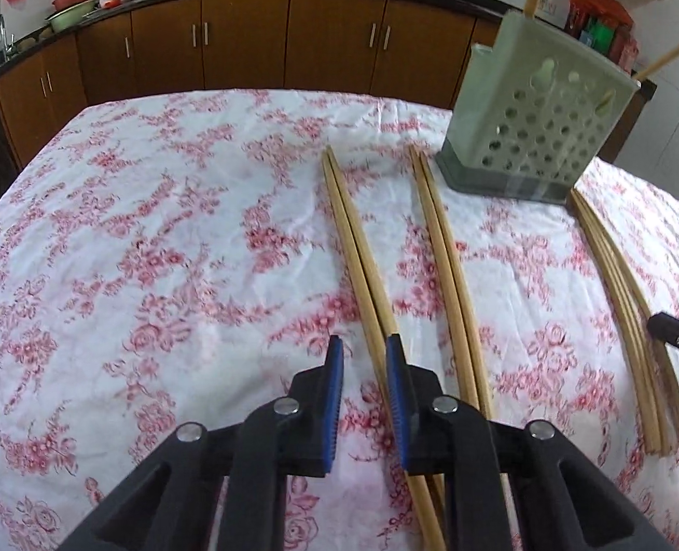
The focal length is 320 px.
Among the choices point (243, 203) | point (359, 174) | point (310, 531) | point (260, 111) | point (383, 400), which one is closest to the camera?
point (310, 531)

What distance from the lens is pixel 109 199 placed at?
19.1 cm

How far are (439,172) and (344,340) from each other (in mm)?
171

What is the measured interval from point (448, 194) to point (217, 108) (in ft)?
0.804

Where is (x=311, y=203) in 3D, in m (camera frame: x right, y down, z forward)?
(-0.018, -0.047, 0.203)

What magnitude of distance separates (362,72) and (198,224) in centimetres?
131.2

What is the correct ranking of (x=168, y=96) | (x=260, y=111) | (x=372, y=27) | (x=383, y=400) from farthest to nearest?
(x=372, y=27) → (x=168, y=96) → (x=260, y=111) → (x=383, y=400)

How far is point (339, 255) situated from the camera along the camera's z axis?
0.587 feet

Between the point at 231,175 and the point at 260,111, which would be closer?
the point at 231,175

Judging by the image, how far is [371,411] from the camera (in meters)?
0.128

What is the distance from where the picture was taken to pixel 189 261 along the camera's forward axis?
16.6cm

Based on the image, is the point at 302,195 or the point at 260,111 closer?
the point at 302,195

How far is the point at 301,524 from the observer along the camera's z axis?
0.313 feet

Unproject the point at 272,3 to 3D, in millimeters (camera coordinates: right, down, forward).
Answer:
(-300, -1079, 909)

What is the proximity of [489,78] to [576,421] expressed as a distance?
21.5 centimetres

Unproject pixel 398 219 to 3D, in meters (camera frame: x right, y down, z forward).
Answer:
(0.038, -0.037, 0.202)

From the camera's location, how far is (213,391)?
126 mm

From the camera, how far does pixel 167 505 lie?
4.5 centimetres

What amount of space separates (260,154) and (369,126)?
112 mm

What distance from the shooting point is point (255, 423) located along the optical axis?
2.81 inches

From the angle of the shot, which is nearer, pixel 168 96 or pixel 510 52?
pixel 510 52

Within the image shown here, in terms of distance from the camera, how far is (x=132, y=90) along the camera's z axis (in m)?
1.152

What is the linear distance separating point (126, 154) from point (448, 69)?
4.496 ft
